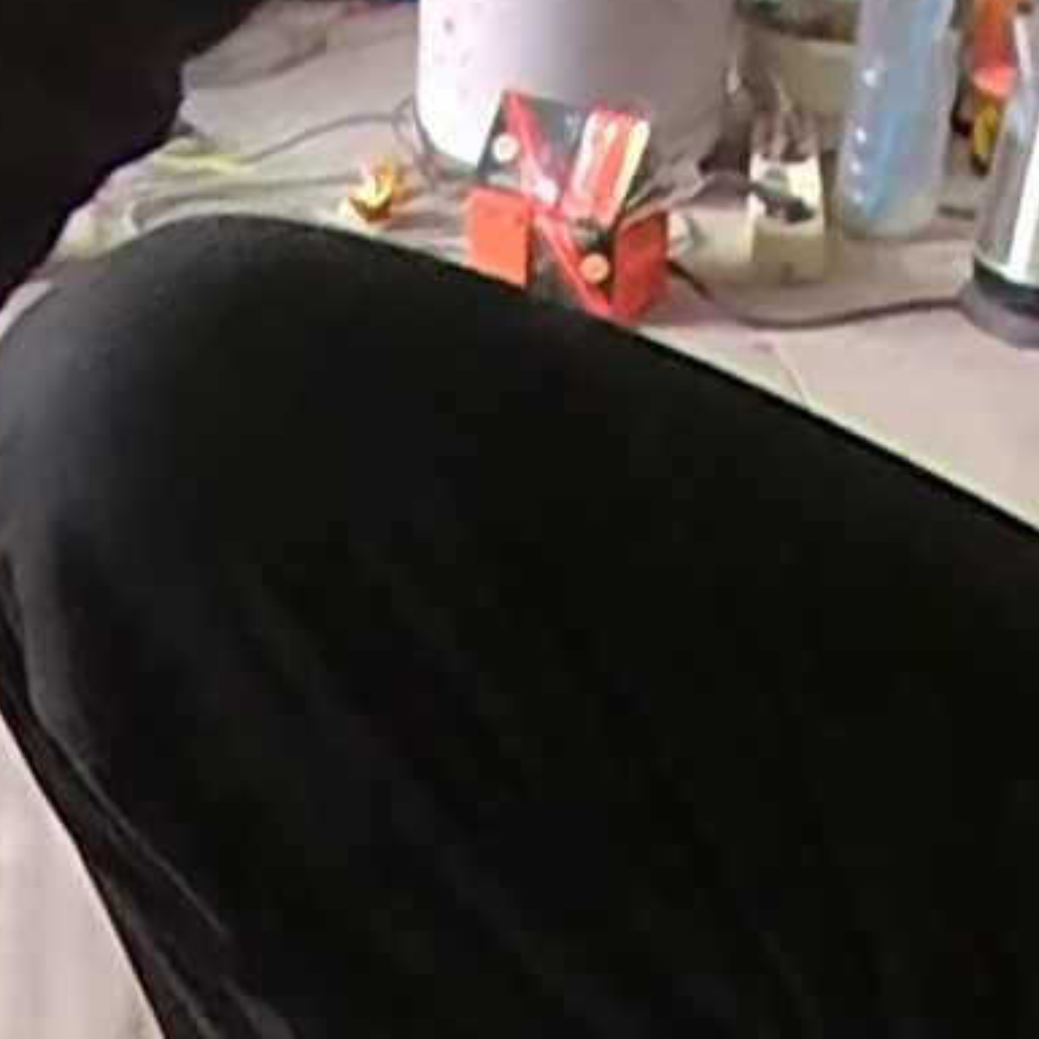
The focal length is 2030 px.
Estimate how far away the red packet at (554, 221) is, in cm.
146.3
